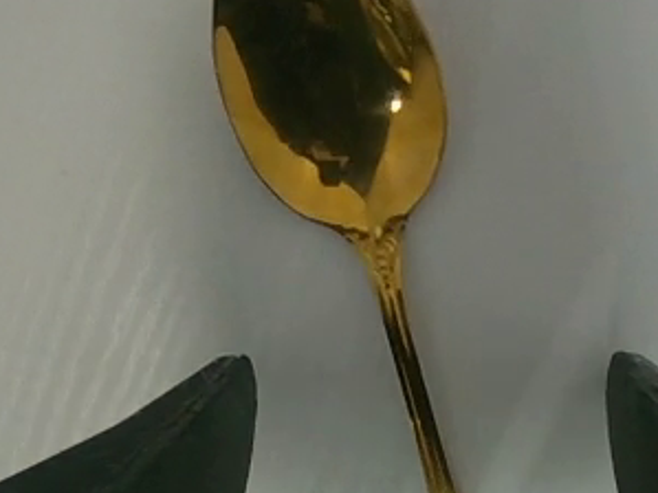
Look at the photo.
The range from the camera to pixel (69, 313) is 15.8 cm.
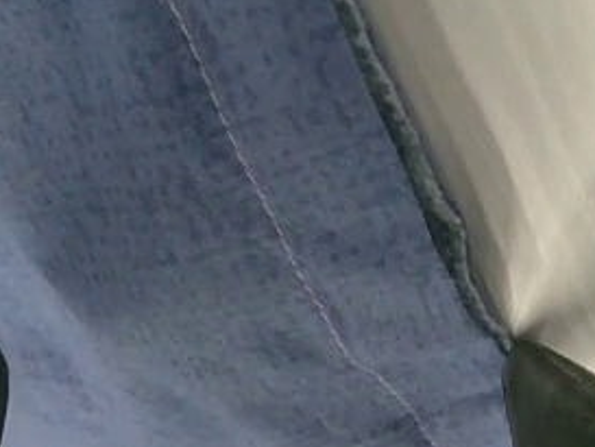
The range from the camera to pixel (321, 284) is 13.8 cm.
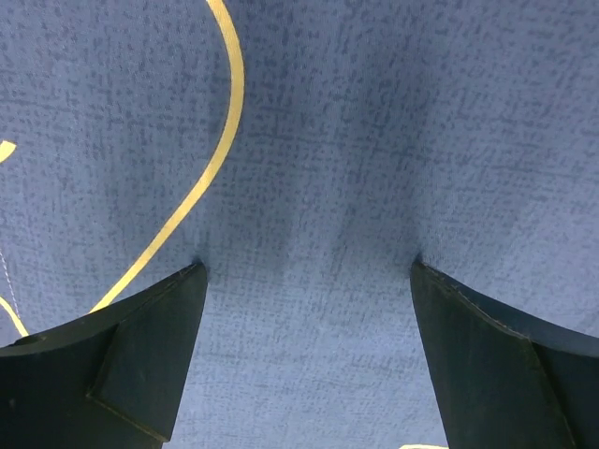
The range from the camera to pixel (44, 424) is 6.3 cm.
